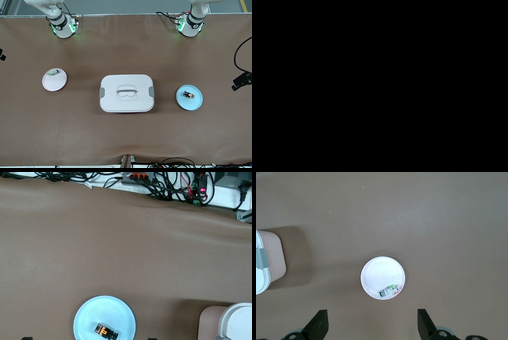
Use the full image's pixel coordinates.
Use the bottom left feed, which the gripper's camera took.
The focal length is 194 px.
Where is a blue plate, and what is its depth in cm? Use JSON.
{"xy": [90, 316], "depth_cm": 58.9}
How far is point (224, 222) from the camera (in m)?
0.63
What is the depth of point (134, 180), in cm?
58.1
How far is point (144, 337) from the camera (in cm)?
60.1
